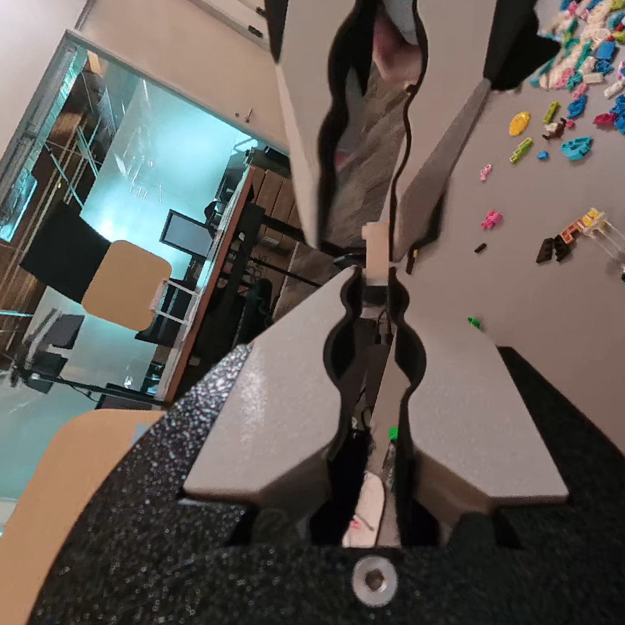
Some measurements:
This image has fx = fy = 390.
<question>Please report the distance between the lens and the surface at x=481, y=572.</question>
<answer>It's roughly 4.8 centimeters from the lens.</answer>
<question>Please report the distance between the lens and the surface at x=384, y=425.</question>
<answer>It's roughly 53.4 centimeters from the lens.</answer>
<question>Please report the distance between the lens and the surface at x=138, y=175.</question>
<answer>It's roughly 383.3 centimeters from the lens.</answer>
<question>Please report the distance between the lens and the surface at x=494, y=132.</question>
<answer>It's roughly 52.0 centimeters from the lens.</answer>
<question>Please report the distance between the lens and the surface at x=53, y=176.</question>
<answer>It's roughly 378.8 centimeters from the lens.</answer>
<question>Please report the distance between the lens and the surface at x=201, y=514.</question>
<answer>It's roughly 6.4 centimeters from the lens.</answer>
